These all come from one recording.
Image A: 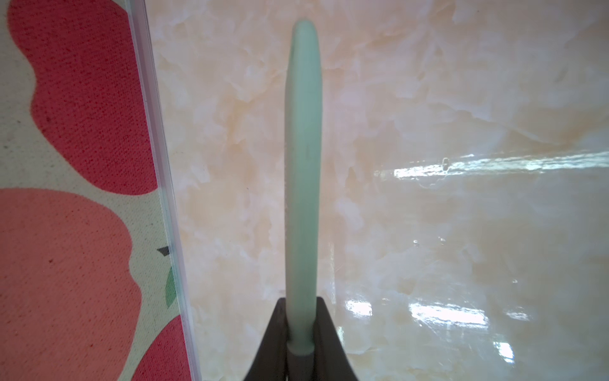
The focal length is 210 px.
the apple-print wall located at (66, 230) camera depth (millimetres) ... 180
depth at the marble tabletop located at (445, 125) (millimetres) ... 131
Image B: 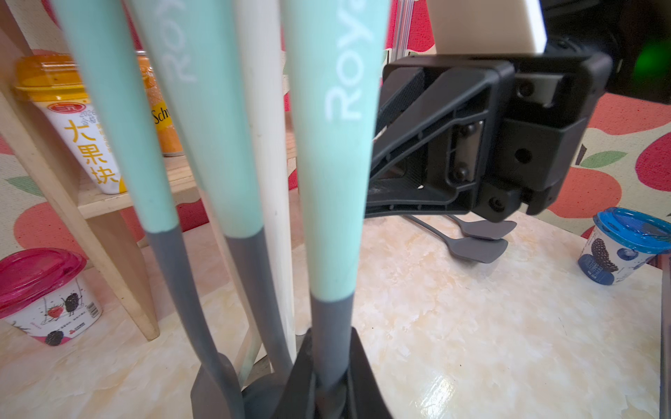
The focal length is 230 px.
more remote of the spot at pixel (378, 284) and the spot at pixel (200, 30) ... spot at pixel (378, 284)
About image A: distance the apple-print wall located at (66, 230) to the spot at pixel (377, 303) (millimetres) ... 261
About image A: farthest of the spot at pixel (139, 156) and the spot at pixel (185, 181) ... spot at pixel (139, 156)
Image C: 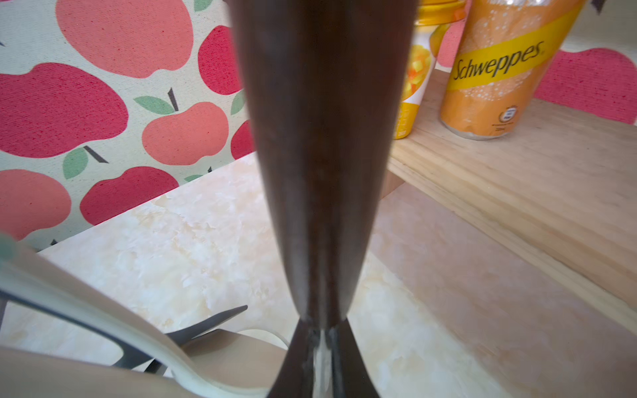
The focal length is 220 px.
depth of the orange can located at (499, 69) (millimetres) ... 167
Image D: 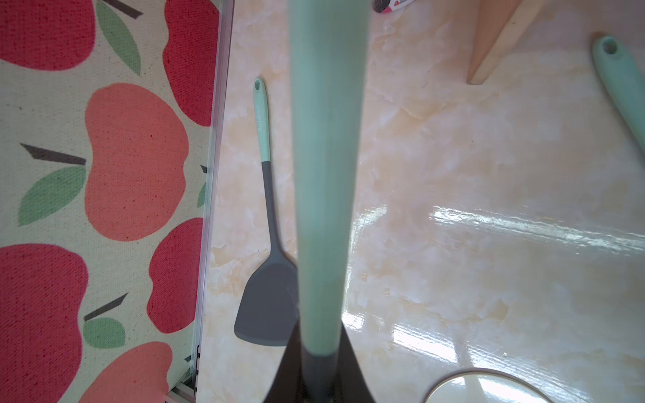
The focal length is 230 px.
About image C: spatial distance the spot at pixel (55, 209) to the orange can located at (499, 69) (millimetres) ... 741
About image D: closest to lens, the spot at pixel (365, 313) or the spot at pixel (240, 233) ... spot at pixel (365, 313)
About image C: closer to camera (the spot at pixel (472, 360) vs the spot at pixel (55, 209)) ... spot at pixel (472, 360)
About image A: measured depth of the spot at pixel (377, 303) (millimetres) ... 158
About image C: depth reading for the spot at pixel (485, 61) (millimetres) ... 170
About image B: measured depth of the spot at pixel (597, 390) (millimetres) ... 297
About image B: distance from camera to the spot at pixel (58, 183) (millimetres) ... 209
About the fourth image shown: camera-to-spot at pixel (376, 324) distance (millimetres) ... 266
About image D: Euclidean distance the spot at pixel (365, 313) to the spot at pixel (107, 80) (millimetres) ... 406
